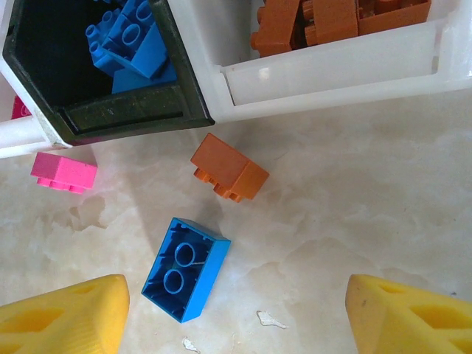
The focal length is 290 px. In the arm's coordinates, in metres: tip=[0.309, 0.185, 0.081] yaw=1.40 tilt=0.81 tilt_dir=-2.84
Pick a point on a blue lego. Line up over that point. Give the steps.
Blue lego: at (184, 269)
Spot straight below the gripper: (294, 276)
Gap right in the image ≈ -0.057 m
Gap up in the image ≈ 0.002 m
Image right, in the arm's axes = (cos(yaw), sin(yaw)) = (cos(1.40), sin(1.40)) = (0.170, 0.985)
Image up, in the arm's axes = (-sin(yaw), cos(yaw)) = (-0.985, 0.170)
Move = gap right × image right + gap up × image up = -0.057 × (0.170, 0.985) + 0.002 × (-0.985, 0.170) = (-0.012, -0.056) m
Goal = tip + move = (0.309, 0.185) + (-0.012, -0.056) = (0.297, 0.129) m
Length of the move = √((-0.012)² + (-0.056)²) = 0.057 m
Lined up to begin with (within 0.02 m)? 0.057 ≥ 0.02, so no
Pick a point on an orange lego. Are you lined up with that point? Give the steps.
Orange lego: at (228, 168)
Spot straight below the gripper: (294, 276)
Gap right in the image ≈ -0.022 m
Gap up in the image ≈ 0.054 m
Image right, in the arm's axes = (cos(yaw), sin(yaw)) = (cos(1.40), sin(1.40)) = (0.170, 0.985)
Image up, in the arm's axes = (-sin(yaw), cos(yaw)) = (-0.985, 0.170)
Move = gap right × image right + gap up × image up = -0.022 × (0.170, 0.985) + 0.054 × (-0.985, 0.170) = (-0.057, -0.012) m
Goal = tip + move = (0.309, 0.185) + (-0.057, -0.012) = (0.252, 0.173) m
Length of the move = √((-0.057)² + (-0.012)²) = 0.058 m
Lined up (within 0.02 m)? 0.058 ≥ 0.02, so no
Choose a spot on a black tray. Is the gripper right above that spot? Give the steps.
Black tray: at (133, 114)
Spot straight below the gripper: (294, 276)
Gap right in the image ≈ -0.086 m
Gap up in the image ≈ 0.095 m
Image right, in the arm's axes = (cos(yaw), sin(yaw)) = (cos(1.40), sin(1.40)) = (0.170, 0.985)
Image up, in the arm's axes = (-sin(yaw), cos(yaw)) = (-0.985, 0.170)
Move = gap right × image right + gap up × image up = -0.086 × (0.170, 0.985) + 0.095 × (-0.985, 0.170) = (-0.108, -0.069) m
Goal = tip + move = (0.309, 0.185) + (-0.108, -0.069) = (0.201, 0.116) m
Length of the move = √((-0.108)² + (-0.069)²) = 0.128 m
Lined up (within 0.02 m)? 0.128 ≥ 0.02, so no
